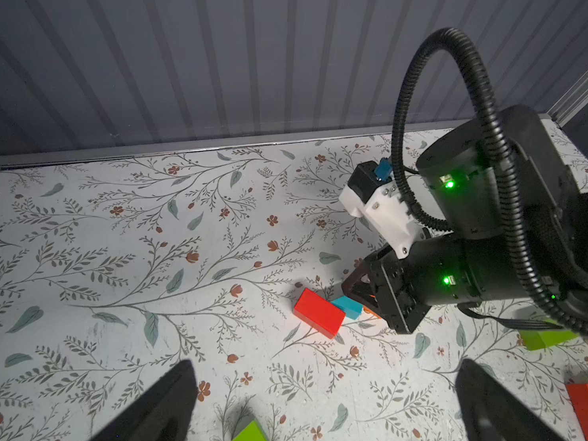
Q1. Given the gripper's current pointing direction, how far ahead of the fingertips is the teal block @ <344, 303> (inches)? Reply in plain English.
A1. The forward offset of the teal block @ <344, 303> from the gripper's fingertips along the approach axis is 7.5 in.

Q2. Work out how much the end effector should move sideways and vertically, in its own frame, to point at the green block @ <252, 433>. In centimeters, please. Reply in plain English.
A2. The in-plane displacement from the gripper axis to the green block @ <252, 433> amounts to 6.9 cm left and 19.5 cm down.

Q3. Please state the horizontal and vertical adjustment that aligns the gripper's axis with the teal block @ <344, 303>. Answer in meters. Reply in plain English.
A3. The in-plane displacement from the gripper axis to the teal block @ <344, 303> amounts to 0.025 m right and 0.146 m down.

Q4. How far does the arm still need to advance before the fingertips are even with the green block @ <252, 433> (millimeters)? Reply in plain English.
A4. The fingertips would draw even with the green block @ <252, 433> after a forward move of 78 mm.

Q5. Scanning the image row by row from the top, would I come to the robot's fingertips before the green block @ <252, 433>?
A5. Yes.

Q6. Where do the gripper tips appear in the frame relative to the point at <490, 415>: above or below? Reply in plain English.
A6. The gripper tips appear above the point at <490, 415> in the frame.

